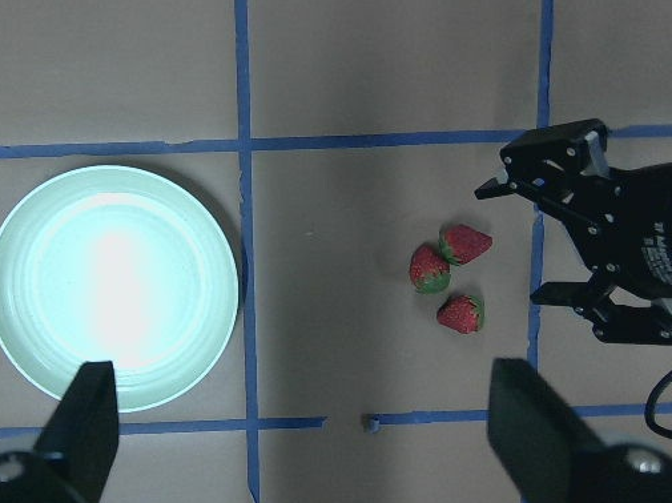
> Is the target, the plate near (111,265), left or right of where the fingers are?
left
> Forward distance along the gripper's pointing direction, fingertips to the plate near (111,265)? (in millimeters)
331 millimeters
